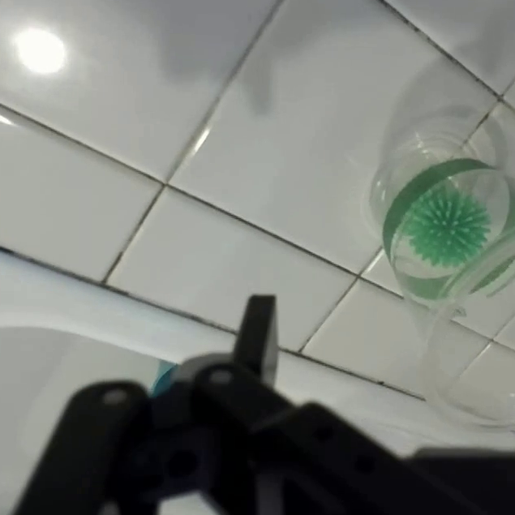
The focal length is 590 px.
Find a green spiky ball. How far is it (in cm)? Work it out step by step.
Location: (449, 221)
Edge pixels: (428, 261), (463, 194)
Span in the image = √((463 − 428)² + (261 − 194)²) = 76 px
Physical span ≈ 3.9 cm
Depth = focal length × physical span / span in the image = 590 × 3.9 / 76 = 30.3 cm
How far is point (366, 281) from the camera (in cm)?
31.3
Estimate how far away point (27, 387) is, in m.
0.477
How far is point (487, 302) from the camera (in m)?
0.348
